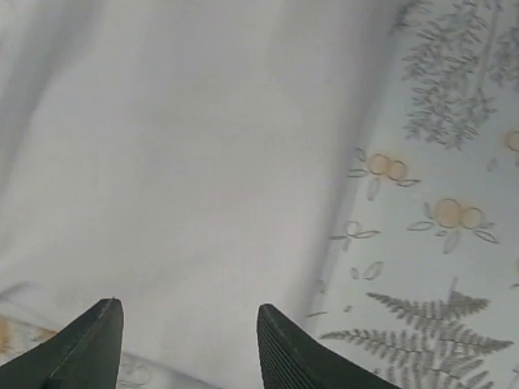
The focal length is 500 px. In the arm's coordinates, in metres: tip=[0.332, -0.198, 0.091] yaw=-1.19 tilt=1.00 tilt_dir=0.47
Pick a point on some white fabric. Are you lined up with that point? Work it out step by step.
White fabric: pixel (42, 126)
Going straight down, the gripper lands at: (212, 312)
Gap right in the picture ≈ -0.088 m
Gap up in the picture ≈ 0.092 m
Picture right, in the arm's axes = (cos(yaw), sin(yaw)) = (cos(-1.19), sin(-1.19)) = (0.372, -0.928)
Picture up, in the arm's axes = (-sin(yaw), cos(yaw)) = (0.928, 0.372)
Move = gap right × picture right + gap up × picture up = -0.088 × (0.372, -0.928) + 0.092 × (0.928, 0.372) = (0.053, 0.116) m
New position = tip + move = (0.332, -0.198) + (0.053, 0.116) = (0.385, -0.082) m
Length of the move = √(0.053² + 0.116²) = 0.128 m
Lined up (within 0.02 m)? 0.128 ≥ 0.02, so no
